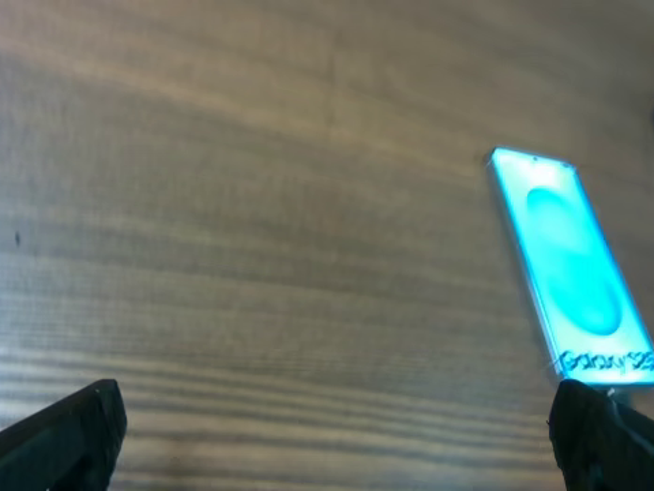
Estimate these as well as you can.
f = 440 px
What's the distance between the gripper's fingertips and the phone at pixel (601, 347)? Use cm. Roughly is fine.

18

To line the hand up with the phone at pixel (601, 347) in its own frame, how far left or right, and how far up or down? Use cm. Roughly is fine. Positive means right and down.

(13, 7)

